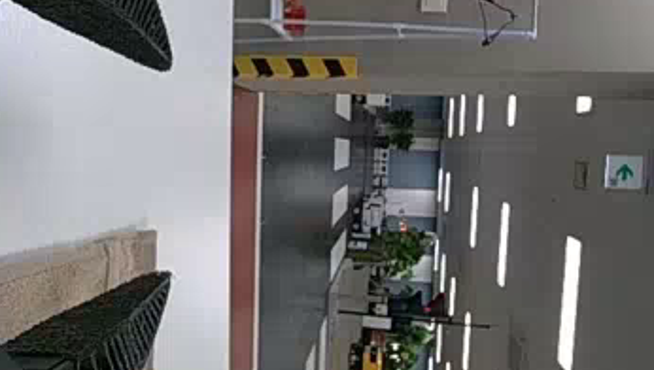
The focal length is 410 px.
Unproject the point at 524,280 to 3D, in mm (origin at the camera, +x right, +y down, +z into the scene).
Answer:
(2521, 1218, 5208)

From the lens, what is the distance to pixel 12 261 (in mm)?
240

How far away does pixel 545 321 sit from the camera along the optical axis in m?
4.433

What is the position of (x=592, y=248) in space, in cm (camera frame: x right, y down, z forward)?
(227.2, 54.2, 346.2)

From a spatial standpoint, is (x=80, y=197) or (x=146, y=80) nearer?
(x=80, y=197)

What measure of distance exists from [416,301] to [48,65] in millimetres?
7064

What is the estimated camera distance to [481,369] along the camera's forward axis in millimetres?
7193

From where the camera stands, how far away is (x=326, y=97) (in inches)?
224.60

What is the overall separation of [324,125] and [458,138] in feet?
16.657

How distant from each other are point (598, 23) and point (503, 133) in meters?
4.970

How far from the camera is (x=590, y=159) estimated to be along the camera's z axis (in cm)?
353.3

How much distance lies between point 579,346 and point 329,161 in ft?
12.634

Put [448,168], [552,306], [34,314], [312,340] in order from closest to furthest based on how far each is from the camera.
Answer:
[34,314], [552,306], [312,340], [448,168]

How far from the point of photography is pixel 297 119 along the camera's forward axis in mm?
4251

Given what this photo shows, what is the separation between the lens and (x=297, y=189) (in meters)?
4.412

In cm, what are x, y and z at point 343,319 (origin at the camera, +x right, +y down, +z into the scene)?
(30.7, 255.3, 782.7)

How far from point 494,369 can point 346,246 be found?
11.597 ft

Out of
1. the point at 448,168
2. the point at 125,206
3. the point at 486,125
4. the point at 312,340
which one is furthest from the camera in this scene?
the point at 448,168

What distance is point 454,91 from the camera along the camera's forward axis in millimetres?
2554

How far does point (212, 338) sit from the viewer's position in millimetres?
515

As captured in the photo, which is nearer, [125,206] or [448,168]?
[125,206]

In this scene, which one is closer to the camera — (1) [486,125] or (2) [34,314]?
(2) [34,314]

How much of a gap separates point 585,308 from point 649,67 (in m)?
2.512
